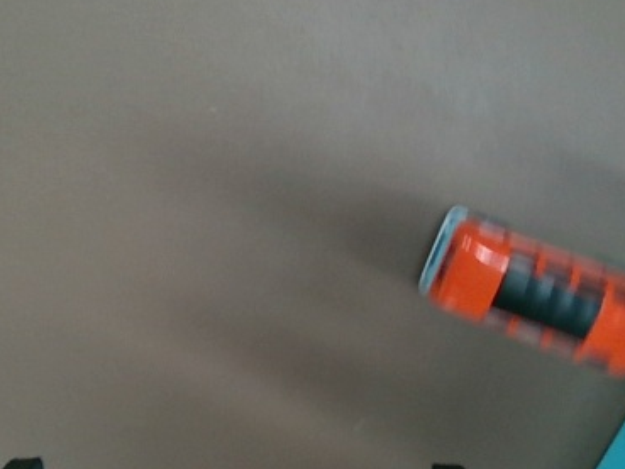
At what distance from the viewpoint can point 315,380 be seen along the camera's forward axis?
0.408 metres

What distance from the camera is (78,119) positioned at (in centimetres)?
39.8

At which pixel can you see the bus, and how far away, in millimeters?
(541, 293), 333 millimeters

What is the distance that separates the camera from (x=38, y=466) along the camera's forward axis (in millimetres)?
144

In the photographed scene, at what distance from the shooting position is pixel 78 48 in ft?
1.284

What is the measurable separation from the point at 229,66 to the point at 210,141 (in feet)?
0.147

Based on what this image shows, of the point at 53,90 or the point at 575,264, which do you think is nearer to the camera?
the point at 575,264

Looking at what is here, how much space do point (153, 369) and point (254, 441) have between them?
0.080 metres

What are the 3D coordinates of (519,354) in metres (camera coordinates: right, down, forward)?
(0.122, 0.071, 0.392)

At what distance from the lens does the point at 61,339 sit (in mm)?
424

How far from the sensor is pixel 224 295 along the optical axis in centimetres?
40.6

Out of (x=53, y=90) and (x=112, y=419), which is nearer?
(x=53, y=90)

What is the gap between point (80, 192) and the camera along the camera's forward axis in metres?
0.406

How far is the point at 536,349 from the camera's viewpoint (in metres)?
0.391

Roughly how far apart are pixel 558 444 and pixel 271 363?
180 mm

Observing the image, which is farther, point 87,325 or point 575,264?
point 87,325

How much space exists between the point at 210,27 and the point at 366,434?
0.867 feet

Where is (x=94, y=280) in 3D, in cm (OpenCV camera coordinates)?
(-14.0, 2.9, 41.4)
